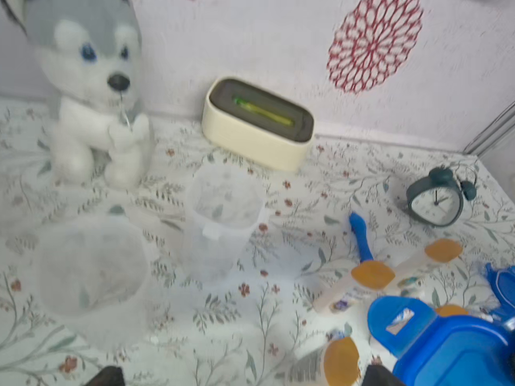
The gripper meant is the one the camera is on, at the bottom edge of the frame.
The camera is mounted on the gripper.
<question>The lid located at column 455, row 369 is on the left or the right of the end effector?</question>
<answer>Right.</answer>
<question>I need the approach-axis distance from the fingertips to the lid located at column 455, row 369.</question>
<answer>2.6 centimetres.</answer>
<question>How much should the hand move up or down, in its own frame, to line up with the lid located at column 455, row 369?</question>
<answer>2.9 centimetres down.</answer>
